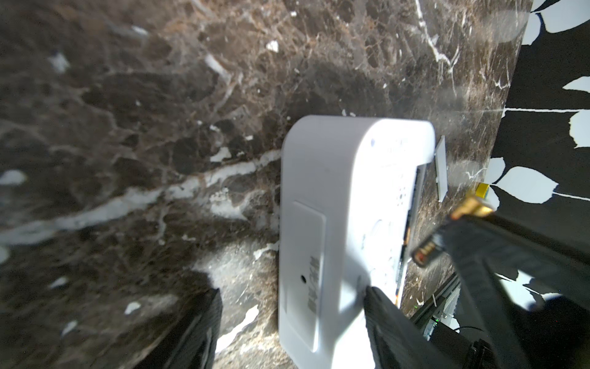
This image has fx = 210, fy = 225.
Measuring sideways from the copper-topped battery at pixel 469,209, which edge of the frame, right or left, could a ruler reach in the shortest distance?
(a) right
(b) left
(a) right
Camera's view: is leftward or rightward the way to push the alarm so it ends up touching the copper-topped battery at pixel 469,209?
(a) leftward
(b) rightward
(b) rightward
